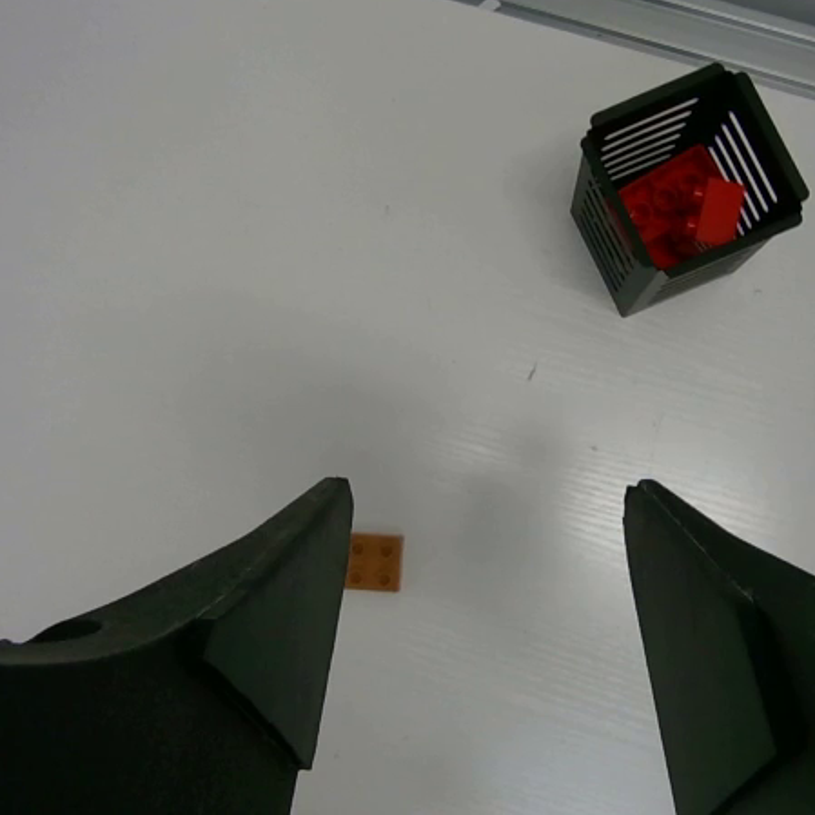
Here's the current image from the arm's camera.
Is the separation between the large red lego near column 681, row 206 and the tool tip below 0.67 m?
yes
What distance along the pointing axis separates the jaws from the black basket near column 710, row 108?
258 mm
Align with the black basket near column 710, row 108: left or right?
right
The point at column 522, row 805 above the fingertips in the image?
no
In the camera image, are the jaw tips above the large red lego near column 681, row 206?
no
